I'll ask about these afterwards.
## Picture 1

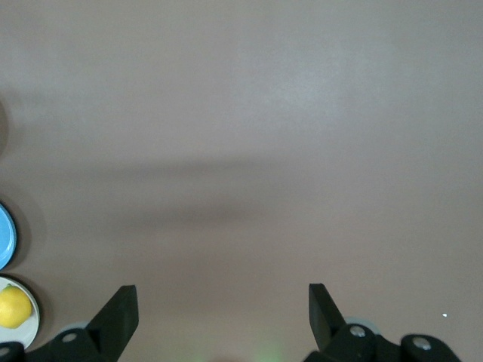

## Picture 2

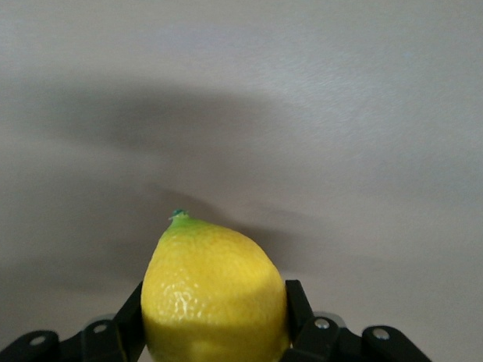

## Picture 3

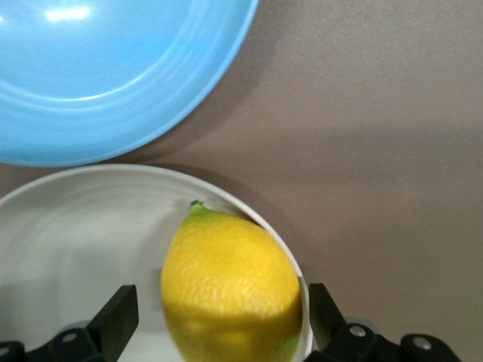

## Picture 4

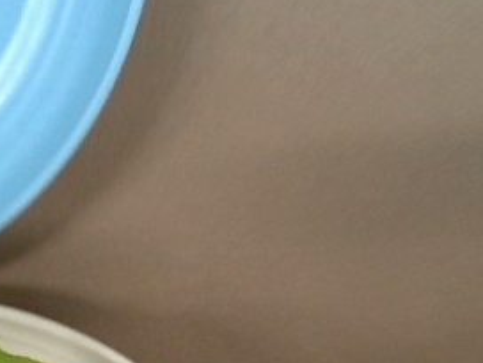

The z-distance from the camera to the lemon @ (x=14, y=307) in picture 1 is 60.3 cm.
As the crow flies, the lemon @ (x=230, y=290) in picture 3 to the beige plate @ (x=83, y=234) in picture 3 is 10.3 cm.
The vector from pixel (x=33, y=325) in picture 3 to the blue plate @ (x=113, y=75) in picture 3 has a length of 15.8 cm.
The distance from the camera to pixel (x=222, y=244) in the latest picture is 18.3 cm.
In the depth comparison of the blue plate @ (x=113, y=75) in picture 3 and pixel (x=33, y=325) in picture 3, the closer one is the blue plate @ (x=113, y=75) in picture 3.
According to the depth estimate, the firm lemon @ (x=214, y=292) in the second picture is 11.6 cm from the camera.
